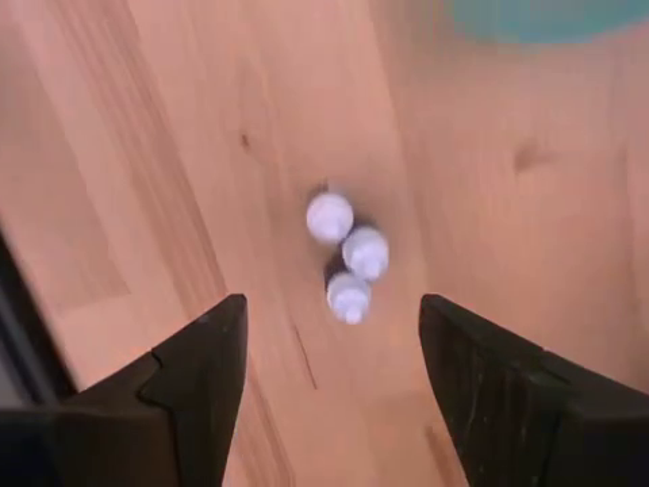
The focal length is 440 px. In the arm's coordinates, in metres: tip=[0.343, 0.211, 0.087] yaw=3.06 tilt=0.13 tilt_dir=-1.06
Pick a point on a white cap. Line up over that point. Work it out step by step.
White cap: at (349, 292)
Going straight down, the gripper lands at: (340, 254)
Error right in the image ≈ 0.004 m
Error up in the image ≈ -0.015 m
Image right, in the arm's axes = (cos(yaw), sin(yaw)) = (cos(3.06), sin(3.06)) = (-0.997, 0.082)
Image up, in the arm's axes = (-sin(yaw), cos(yaw)) = (-0.082, -0.997)
Move = error right × image right + error up × image up = 0.004 × (-0.997, 0.082) + (-0.015) × (-0.082, -0.997) = (-0.003, 0.015) m
Target = tip + move = (0.343, 0.211) + (-0.003, 0.015) = (0.340, 0.226) m
Length of the move = √((-0.003)² + 0.015²) = 0.015 m
Lined up before the move (within 0.02 m)? 0.015 < 0.02, so yes
